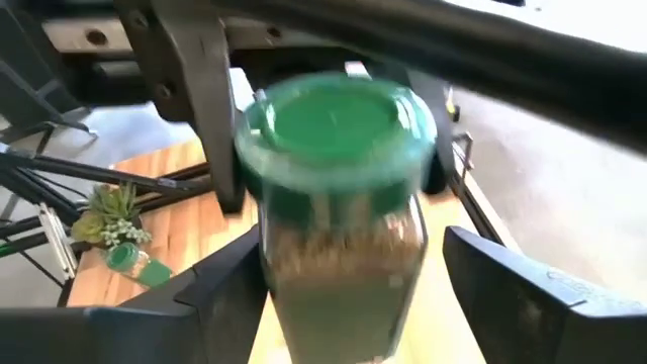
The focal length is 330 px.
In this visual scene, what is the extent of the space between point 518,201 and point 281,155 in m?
1.591

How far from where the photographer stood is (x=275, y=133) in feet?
0.222

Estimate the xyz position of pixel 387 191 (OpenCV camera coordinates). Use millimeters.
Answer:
(11, 2, 64)

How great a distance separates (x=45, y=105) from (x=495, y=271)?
316.0 centimetres

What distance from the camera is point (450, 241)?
0.102m

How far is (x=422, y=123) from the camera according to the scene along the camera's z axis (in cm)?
7.1

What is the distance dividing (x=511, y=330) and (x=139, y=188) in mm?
694

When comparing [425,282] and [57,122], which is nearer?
[425,282]

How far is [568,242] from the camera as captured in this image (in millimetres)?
1263

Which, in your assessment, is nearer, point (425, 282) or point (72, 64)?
point (72, 64)

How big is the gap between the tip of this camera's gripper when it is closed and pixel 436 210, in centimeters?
43.2

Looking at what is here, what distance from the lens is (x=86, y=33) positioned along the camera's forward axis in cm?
11.9

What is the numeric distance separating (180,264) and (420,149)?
2.041 ft

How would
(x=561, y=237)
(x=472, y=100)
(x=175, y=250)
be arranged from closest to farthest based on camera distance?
(x=175, y=250) < (x=561, y=237) < (x=472, y=100)

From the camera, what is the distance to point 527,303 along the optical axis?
0.068 m

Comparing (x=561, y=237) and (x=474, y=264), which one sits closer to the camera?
(x=474, y=264)

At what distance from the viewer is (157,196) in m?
0.689

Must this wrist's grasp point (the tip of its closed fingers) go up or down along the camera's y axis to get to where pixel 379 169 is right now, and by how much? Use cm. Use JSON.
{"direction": "up", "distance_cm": 2.1}

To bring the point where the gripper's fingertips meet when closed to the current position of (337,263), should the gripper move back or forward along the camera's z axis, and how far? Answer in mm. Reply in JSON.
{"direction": "back", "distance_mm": 33}

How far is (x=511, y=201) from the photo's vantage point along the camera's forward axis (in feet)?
4.679

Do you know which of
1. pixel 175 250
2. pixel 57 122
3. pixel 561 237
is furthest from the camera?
pixel 57 122

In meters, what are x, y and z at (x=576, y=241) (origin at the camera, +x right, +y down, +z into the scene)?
(0.958, 0.223, 1.259)

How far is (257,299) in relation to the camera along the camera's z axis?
90 millimetres

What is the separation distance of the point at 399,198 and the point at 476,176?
1631 millimetres

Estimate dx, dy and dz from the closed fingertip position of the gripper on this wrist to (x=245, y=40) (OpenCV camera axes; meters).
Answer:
(-0.044, -0.075, 0.020)

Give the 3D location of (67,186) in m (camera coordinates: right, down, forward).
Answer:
(-0.501, 0.006, 0.617)

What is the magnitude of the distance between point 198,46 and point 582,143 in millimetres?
1907
